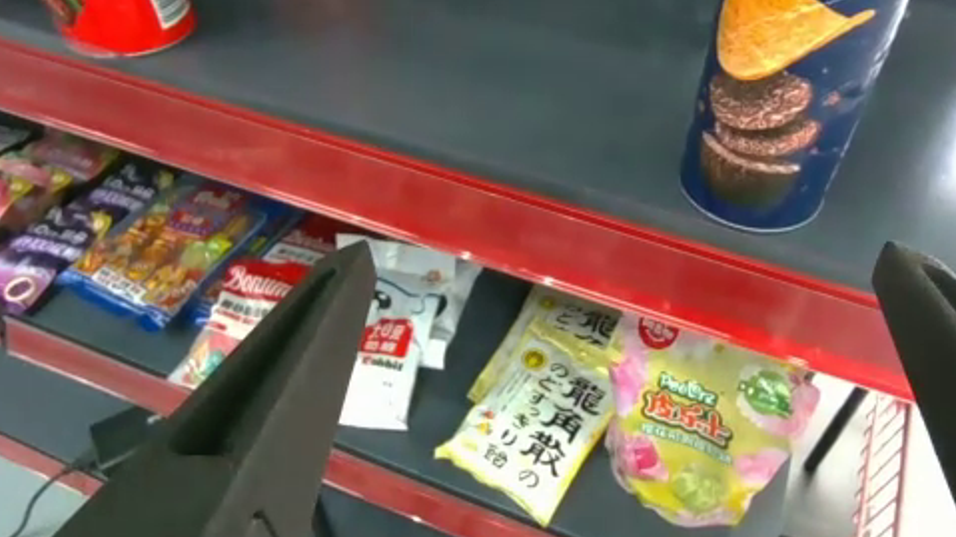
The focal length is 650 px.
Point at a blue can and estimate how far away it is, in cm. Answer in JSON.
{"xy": [797, 68], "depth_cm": 22.1}
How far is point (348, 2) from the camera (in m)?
0.405
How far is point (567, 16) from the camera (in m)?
0.408
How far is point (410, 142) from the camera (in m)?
0.310
